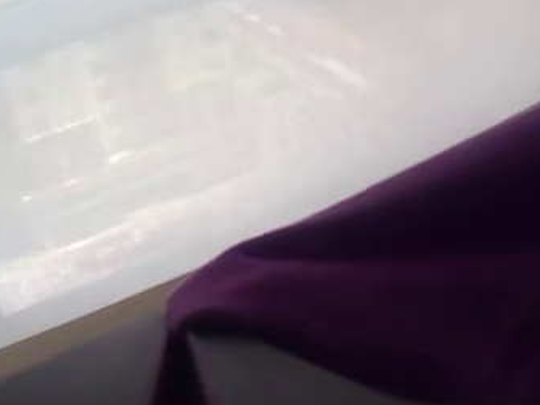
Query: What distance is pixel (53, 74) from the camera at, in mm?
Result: 548 mm
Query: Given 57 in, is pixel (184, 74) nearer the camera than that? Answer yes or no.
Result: yes
